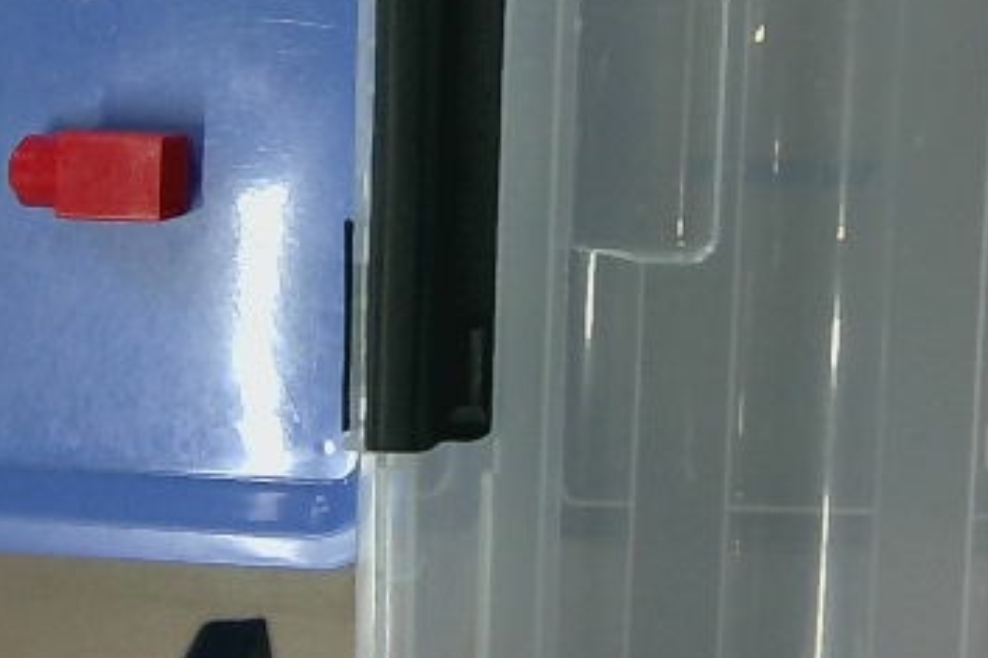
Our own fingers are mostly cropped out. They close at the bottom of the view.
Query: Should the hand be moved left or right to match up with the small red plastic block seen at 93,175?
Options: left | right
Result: left
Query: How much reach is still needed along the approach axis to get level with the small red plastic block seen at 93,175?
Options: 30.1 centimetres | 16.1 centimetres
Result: 30.1 centimetres
